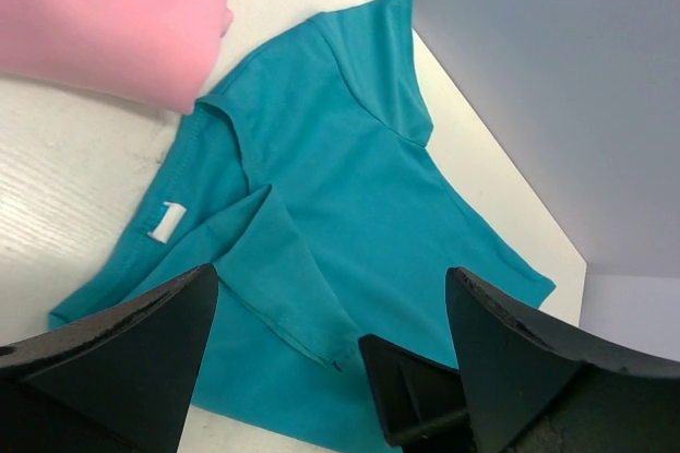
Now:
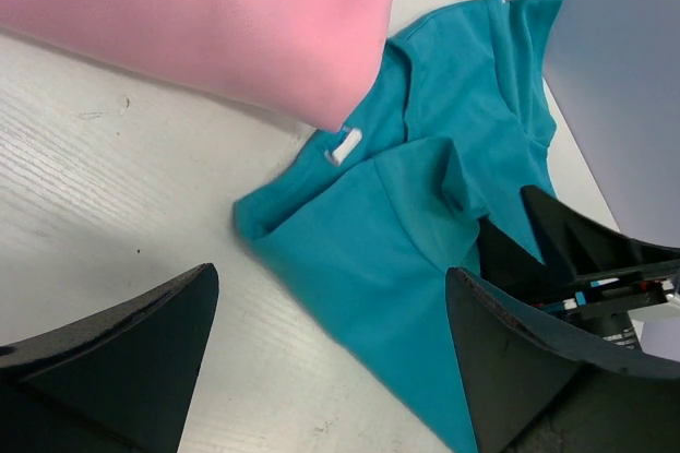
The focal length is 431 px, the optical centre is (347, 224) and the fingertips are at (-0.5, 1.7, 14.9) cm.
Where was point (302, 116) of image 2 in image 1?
[152, 100]
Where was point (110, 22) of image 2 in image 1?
out of view
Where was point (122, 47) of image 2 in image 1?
out of view
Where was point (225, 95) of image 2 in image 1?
[64, 82]
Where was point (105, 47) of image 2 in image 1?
out of view
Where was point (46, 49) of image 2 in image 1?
out of view
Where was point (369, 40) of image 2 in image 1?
[205, 25]
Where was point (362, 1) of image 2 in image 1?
out of view
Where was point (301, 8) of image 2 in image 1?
out of view
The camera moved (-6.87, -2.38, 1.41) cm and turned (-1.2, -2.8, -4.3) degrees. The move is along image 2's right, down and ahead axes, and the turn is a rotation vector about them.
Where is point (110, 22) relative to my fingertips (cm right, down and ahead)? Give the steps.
Match in image 1: out of view, so can't triangulate
Depth ≈ 16.5 cm
Right of the camera ≈ -9.2 cm
Down from the camera ≈ -7.9 cm
From the fingertips = (right, down, depth) − fingertips = (-9.2, -7.9, 16.5) − (-0.5, 1.7, 14.9) = (-8.7, -9.6, 1.6) cm
Would closing now pinch that exact spot? no
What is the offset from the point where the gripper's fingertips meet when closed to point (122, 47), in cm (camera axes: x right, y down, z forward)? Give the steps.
Match in image 1: out of view, so can't triangulate
Depth ≈ 17.5 cm
Right of the camera = (x − centre x) × depth / focal length = (122 − 347) × 17.5 / 431 = -9.1 cm
Down from the camera = (y − centre y) × depth / focal length = (47 − 224) × 17.5 / 431 = -7.2 cm
From the fingertips = (right, down, depth) − fingertips = (-9.1, -7.2, 17.5) − (-0.5, 1.7, 14.9) = (-8.6, -8.9, 2.6) cm
Would closing now pinch that exact spot? no
